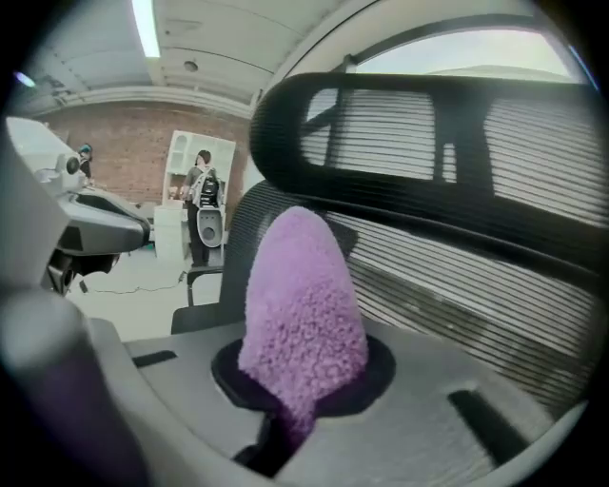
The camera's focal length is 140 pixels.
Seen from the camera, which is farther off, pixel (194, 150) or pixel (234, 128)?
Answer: Pixel (234, 128).
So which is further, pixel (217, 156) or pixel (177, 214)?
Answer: Pixel (217, 156).
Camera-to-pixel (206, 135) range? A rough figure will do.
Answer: 1.9 m.
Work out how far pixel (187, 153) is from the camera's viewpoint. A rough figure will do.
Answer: 1.6 m.
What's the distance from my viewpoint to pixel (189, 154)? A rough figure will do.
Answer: 1.7 m.
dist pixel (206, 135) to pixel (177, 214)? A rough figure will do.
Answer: 1.5 m.
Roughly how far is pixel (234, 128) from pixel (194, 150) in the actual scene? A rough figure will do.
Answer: 0.9 m.
